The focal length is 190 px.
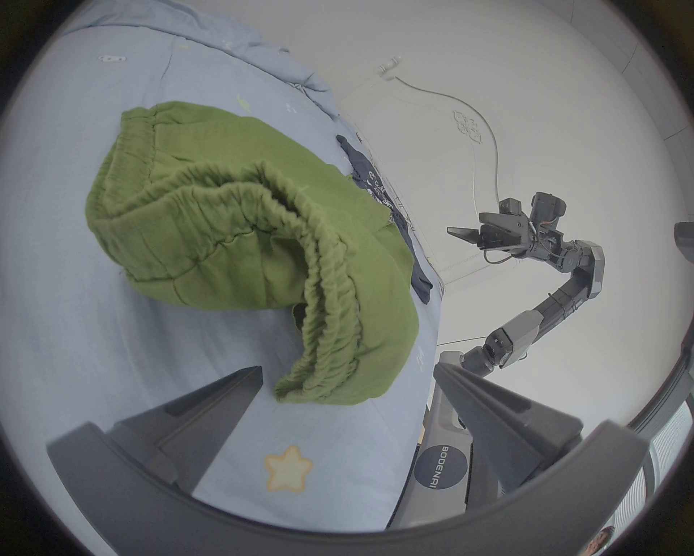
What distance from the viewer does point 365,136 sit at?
957mm

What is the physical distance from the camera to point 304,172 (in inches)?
7.22

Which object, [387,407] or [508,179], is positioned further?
[508,179]

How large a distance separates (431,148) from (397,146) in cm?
18.7

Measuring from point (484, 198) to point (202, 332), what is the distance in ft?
3.50

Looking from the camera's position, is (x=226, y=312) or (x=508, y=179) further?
(x=508, y=179)

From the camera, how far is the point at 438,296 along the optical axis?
746mm

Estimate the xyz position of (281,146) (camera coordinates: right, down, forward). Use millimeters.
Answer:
(-68, -135, 162)

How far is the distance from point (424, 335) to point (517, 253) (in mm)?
261

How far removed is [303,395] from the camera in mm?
95

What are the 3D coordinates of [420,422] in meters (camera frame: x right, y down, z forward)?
(0.113, 0.224, 0.234)

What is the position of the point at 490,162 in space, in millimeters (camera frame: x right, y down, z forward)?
(690, -556, 677)

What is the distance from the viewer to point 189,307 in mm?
89

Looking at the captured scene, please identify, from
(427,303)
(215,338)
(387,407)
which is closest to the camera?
(215,338)

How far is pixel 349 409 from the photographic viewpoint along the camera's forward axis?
0.488ft

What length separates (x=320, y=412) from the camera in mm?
126

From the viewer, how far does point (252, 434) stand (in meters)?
0.08

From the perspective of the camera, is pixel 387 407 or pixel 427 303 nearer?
pixel 387 407

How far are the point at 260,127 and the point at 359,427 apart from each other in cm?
30.8

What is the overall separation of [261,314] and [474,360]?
508 mm

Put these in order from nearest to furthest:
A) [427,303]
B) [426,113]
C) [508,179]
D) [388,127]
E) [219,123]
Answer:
[219,123], [427,303], [508,179], [426,113], [388,127]

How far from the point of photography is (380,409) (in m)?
0.18

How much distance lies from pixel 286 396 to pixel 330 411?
0.184 feet
